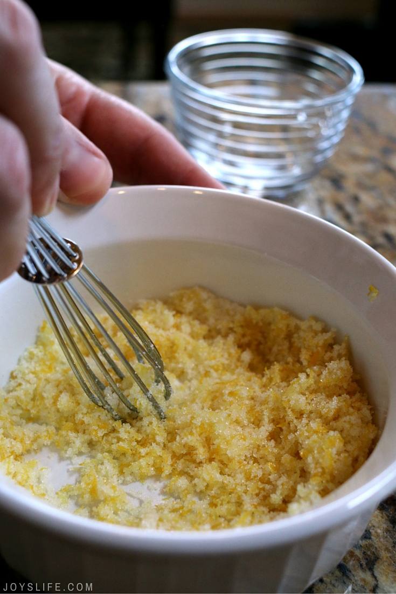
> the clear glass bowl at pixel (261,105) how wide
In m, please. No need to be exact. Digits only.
0.08
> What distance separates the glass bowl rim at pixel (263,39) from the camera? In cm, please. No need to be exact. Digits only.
41
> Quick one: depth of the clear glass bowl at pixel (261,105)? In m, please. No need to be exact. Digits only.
0.35
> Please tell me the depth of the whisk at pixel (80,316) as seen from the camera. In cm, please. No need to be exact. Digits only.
23
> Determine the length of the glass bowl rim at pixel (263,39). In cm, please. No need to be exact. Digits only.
9
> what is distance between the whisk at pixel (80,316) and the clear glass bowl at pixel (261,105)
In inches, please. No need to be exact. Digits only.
6
